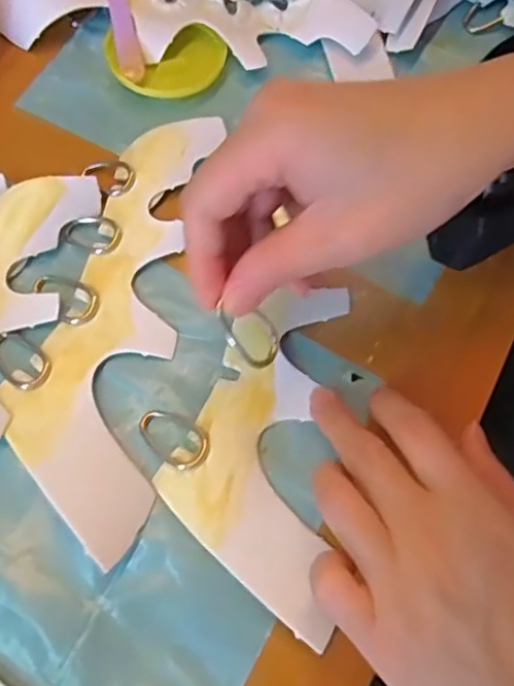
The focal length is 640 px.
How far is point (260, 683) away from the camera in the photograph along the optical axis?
10.59 inches

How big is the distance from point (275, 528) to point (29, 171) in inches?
8.44

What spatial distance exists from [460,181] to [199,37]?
20.4cm

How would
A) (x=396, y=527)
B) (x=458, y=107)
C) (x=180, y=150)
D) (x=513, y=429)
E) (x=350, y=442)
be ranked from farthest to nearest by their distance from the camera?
1. (x=513, y=429)
2. (x=180, y=150)
3. (x=350, y=442)
4. (x=396, y=527)
5. (x=458, y=107)

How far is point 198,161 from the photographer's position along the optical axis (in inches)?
12.71

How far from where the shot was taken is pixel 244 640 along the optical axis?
0.272 metres

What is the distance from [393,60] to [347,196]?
19.0cm

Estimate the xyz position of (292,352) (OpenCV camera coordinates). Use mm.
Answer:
(16, 4, 304)

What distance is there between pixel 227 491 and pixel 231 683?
74 millimetres

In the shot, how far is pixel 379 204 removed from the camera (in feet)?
0.671

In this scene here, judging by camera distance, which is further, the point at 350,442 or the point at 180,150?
the point at 180,150

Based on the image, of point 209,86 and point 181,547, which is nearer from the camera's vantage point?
point 181,547

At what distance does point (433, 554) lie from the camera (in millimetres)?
231

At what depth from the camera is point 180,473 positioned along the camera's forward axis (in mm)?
282

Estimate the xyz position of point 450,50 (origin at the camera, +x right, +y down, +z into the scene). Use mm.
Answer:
(111, -168, 355)

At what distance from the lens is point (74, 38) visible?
0.352m

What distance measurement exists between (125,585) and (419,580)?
12.2cm

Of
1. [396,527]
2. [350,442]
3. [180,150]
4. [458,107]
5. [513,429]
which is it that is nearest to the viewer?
[458,107]

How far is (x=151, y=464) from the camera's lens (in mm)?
287

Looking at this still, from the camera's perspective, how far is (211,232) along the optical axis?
222 millimetres

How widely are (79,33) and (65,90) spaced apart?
0.127 ft

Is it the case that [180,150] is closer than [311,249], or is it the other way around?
[311,249]

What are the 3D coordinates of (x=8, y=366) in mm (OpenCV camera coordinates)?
(-115, 10, 295)
